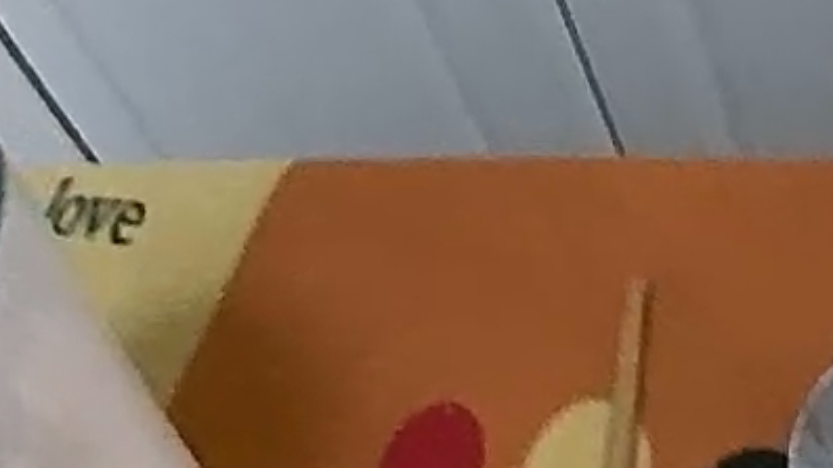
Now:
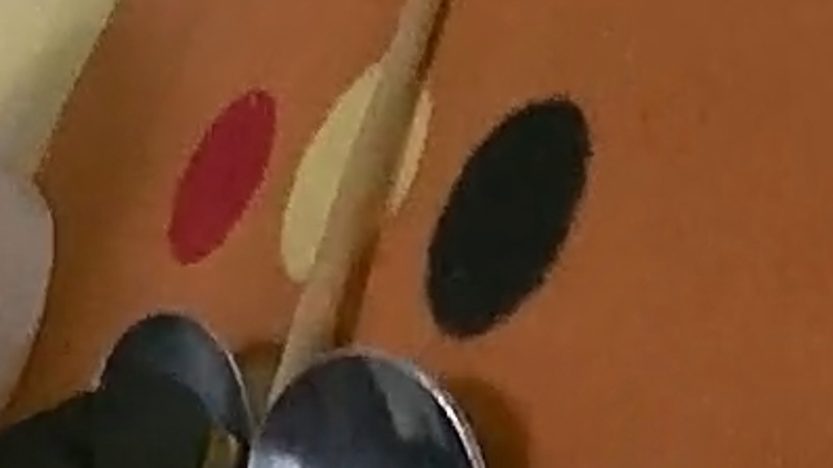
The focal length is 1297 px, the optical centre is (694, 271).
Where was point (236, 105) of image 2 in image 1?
[429, 410]
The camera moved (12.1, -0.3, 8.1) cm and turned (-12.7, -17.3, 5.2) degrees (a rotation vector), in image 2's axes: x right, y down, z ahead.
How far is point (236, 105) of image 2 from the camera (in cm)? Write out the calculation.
Same point in image 1: (429, 410)
Lens distortion: too large to triangulate
Depth ≈ 24.1 cm
